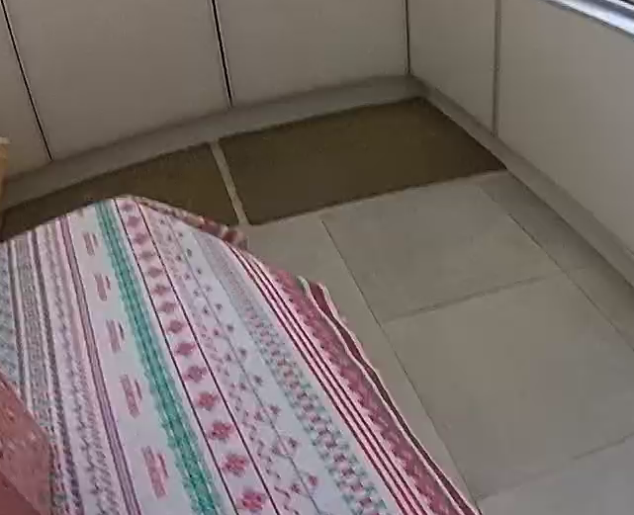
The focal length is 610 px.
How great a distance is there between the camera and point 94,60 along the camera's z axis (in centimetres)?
114.9

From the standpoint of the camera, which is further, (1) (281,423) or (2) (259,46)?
(2) (259,46)

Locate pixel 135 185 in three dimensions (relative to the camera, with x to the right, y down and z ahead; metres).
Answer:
(-0.384, -0.162, 1.253)

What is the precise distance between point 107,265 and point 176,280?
3.14 inches

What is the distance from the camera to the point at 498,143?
3.636ft

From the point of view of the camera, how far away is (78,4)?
1.074 m

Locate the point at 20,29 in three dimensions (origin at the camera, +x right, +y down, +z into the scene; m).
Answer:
(-0.590, -0.479, 1.058)

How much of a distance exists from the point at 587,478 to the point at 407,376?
0.255 meters

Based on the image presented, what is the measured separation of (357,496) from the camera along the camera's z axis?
0.318 metres

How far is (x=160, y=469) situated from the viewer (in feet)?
1.157

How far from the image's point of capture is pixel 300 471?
33.8cm

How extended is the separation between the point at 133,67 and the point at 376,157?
21.07 inches

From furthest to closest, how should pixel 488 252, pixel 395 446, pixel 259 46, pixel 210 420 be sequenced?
1. pixel 259 46
2. pixel 488 252
3. pixel 210 420
4. pixel 395 446

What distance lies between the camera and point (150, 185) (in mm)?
1241

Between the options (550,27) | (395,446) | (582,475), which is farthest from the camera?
(550,27)

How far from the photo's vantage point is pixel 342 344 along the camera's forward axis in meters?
0.445

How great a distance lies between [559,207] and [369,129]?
0.491 m

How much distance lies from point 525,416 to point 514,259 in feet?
1.006

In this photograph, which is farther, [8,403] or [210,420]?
[210,420]

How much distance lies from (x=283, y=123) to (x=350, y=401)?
1.079 meters

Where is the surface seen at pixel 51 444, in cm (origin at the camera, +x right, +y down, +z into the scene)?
(-18.7, 12.1, 38.1)

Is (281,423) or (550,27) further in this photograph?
(550,27)

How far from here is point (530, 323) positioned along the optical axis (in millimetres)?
783
